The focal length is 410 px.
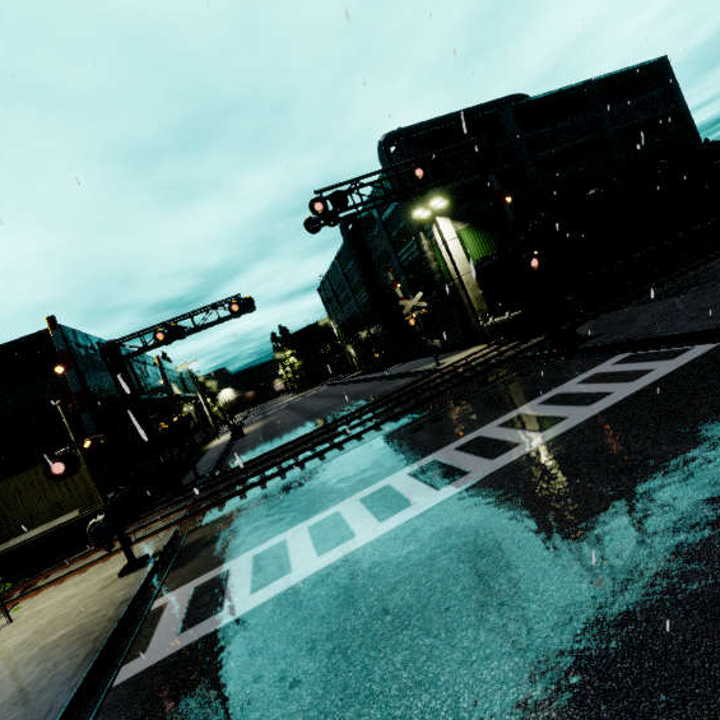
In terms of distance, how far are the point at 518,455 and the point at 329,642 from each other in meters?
5.30

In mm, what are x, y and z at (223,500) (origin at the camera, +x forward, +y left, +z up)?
(14845, 5027, -5162)

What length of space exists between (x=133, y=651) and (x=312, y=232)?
44.4 ft

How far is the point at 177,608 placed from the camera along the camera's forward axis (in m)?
8.35

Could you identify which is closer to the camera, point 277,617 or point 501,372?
point 277,617

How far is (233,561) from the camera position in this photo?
9.59m

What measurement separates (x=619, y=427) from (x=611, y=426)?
0.22 meters

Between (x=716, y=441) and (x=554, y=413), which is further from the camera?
(x=554, y=413)

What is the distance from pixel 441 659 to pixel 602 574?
2028 mm

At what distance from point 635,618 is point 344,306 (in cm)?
5390

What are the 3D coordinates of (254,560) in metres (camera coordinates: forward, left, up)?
(9.15, 2.40, -4.54)

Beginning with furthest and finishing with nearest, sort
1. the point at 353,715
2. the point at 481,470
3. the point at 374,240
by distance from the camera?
the point at 374,240 > the point at 481,470 > the point at 353,715

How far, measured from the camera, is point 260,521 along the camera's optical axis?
11684mm

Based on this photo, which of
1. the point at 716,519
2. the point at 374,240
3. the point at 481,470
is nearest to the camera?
the point at 716,519

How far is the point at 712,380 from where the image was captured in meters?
8.31

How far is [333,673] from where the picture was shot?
4815 mm

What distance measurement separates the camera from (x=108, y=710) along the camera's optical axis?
5.92 metres

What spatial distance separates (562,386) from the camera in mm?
12139

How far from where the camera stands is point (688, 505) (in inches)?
202

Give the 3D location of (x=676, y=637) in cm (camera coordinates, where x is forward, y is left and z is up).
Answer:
(359, -275, -242)

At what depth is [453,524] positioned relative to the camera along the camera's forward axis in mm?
7039

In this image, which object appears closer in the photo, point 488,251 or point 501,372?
point 501,372

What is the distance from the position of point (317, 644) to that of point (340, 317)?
56549mm
